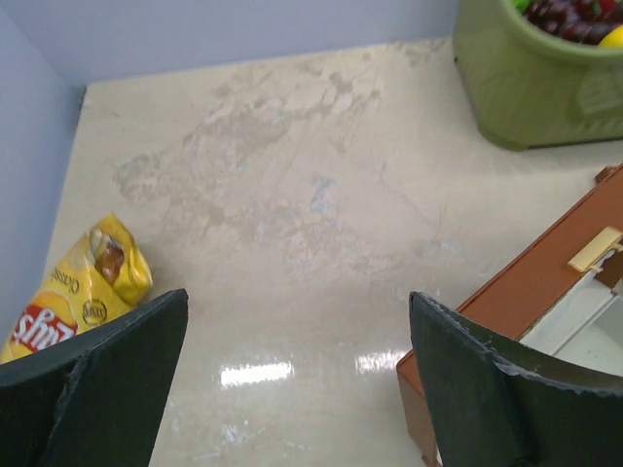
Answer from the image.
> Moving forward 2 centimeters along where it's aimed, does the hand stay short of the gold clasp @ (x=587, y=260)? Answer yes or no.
yes
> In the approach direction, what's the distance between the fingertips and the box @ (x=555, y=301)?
1.7 centimeters
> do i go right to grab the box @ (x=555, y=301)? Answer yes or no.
yes
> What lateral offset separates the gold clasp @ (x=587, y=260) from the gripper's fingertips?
14.2 centimeters right
